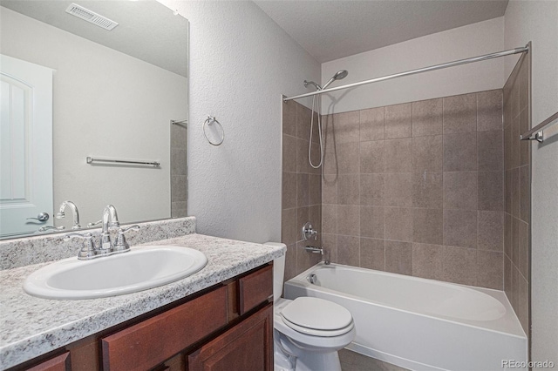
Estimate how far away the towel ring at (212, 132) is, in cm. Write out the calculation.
Edge pixels: (209, 115), (216, 146)
Real size ~ 18.6 cm
Apparent size = sqrt((216 - 209)**2 + (146 - 115)**2) = 32 px
Focal length ~ 270 px
Distance from the camera = focal length * real size / apparent size = 270 * 18.6 / 32 = 156.9 cm
